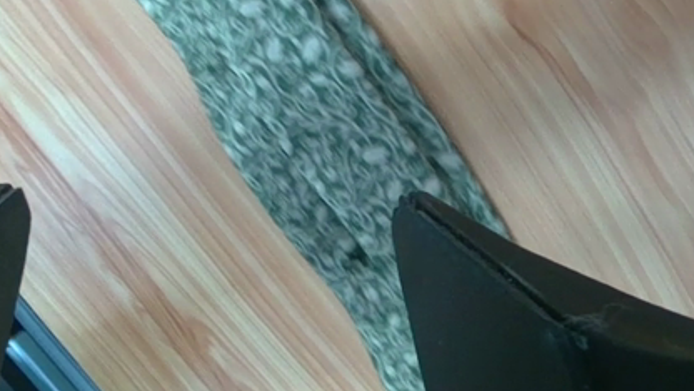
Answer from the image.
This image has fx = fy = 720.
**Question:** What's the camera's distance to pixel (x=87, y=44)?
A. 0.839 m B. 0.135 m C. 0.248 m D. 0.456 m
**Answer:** C.

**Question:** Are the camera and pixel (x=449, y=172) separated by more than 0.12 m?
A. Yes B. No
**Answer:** A.

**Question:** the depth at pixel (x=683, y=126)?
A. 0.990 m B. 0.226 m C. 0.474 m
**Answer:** B.

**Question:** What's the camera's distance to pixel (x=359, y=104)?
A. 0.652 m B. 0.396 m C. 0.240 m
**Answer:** C.

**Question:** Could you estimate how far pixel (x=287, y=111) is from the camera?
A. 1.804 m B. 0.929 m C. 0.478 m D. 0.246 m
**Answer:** D.

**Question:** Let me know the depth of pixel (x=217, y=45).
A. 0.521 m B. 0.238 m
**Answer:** B.

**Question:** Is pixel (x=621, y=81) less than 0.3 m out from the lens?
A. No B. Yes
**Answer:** B.

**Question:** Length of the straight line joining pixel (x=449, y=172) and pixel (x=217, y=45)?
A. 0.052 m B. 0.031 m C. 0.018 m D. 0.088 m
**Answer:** D.

